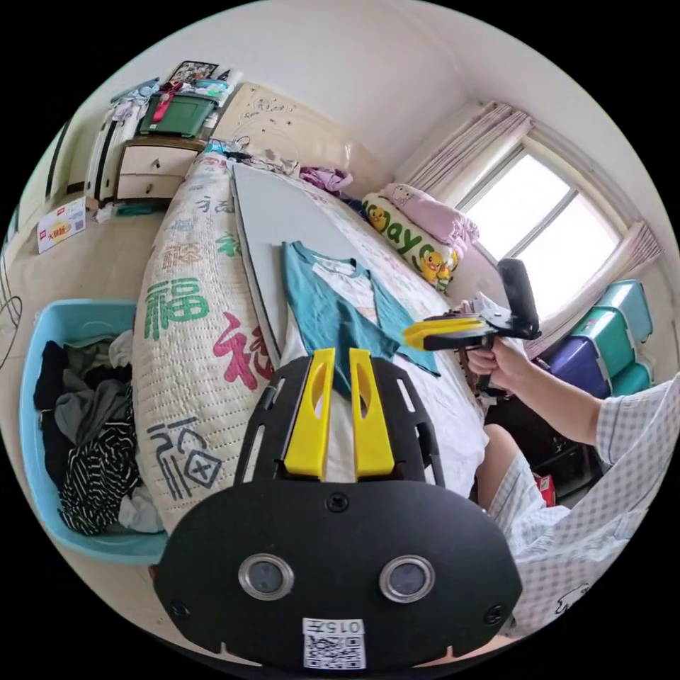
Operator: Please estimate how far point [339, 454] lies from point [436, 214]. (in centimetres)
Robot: around 152.7cm
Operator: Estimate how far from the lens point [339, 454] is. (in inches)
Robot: around 7.8in
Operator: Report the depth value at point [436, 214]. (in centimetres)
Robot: around 110.6cm
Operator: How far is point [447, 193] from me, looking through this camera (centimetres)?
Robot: around 142.3cm
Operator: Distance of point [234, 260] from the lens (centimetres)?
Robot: around 31.5cm
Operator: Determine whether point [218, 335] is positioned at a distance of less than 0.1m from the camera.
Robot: no
